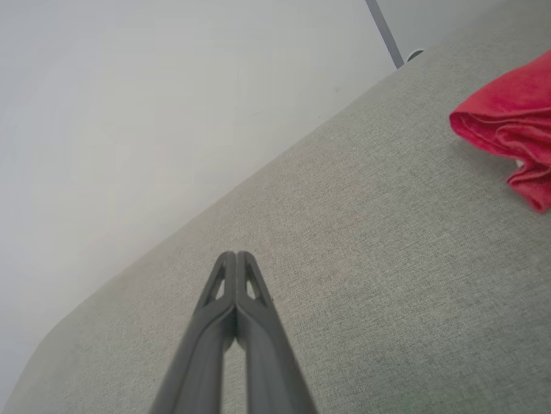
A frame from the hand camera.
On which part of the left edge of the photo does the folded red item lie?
It is at the right edge.
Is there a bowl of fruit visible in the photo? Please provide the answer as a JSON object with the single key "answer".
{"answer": "no"}
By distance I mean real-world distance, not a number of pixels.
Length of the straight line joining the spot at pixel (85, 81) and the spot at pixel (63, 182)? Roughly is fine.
235 millimetres
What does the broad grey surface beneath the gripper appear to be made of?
It appears to be covered in a woven fabric.
